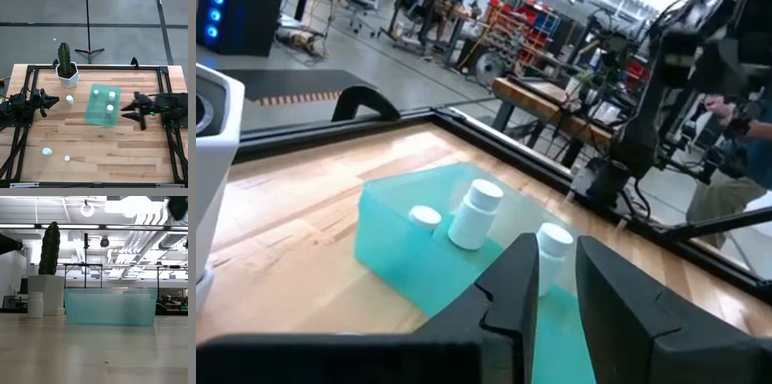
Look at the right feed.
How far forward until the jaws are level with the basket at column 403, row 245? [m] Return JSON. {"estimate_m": 0.196}
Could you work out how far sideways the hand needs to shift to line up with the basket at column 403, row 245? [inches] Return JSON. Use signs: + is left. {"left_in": 4.3}
